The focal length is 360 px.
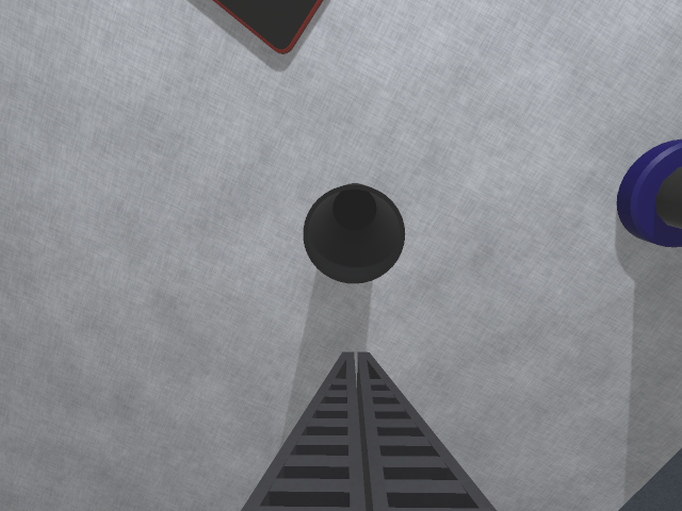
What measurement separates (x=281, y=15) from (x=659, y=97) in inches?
12.27

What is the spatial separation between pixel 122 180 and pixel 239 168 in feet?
0.363

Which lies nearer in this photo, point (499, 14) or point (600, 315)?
point (499, 14)

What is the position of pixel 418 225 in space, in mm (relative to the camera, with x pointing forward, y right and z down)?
(336, 71, -28)

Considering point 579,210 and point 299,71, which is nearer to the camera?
point 299,71

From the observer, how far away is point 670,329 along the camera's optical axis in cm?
35.6

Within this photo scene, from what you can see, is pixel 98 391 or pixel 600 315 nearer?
pixel 600 315

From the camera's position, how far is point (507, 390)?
384mm

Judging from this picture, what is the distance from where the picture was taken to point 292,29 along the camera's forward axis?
0.286 meters

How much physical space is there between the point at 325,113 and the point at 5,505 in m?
0.624

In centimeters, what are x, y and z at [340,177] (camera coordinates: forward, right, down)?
(32.6, 0.0, -7.0)

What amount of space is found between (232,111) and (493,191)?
0.239 meters

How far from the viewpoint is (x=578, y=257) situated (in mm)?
339

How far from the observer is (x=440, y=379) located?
38.3cm

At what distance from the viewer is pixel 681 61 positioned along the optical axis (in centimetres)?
28.9

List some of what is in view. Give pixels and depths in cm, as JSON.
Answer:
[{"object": "cup", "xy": [354, 233], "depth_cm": 32.8}]

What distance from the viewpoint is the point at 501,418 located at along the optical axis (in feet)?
1.295

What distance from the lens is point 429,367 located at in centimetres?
38.0
